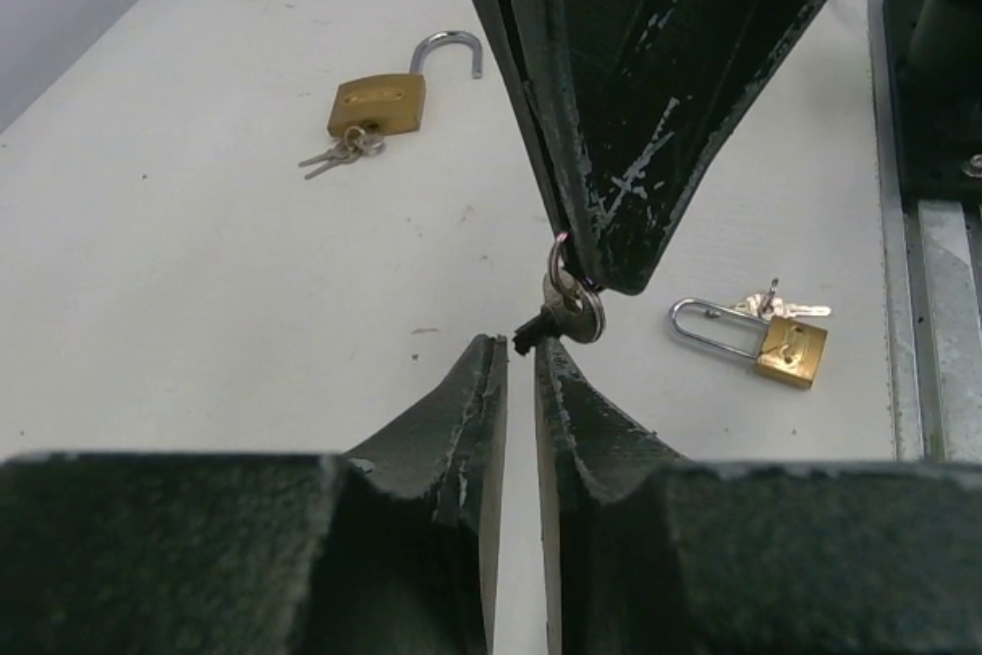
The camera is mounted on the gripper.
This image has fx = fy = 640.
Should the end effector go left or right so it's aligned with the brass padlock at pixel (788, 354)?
right
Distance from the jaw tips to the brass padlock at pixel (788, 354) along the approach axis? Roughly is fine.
8 centimetres
